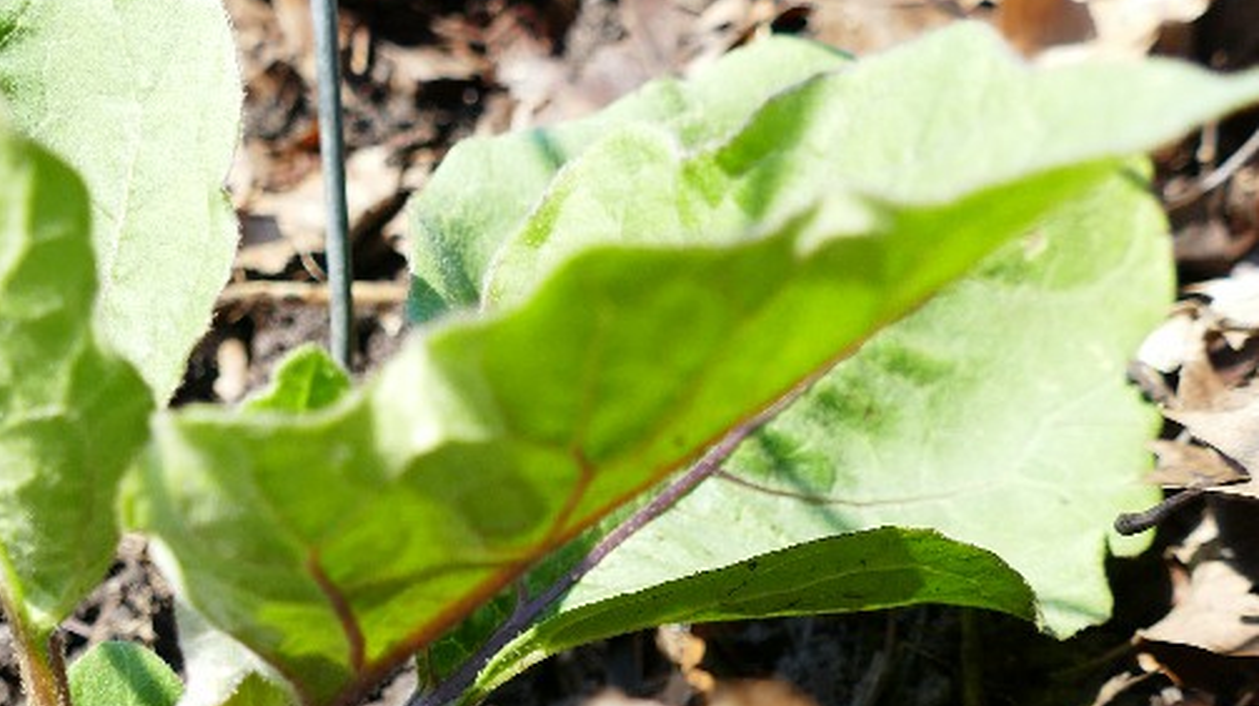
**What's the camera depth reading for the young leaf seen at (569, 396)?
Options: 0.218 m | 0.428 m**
0.218 m

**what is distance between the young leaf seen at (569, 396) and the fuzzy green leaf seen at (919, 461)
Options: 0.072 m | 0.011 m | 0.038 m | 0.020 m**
0.072 m

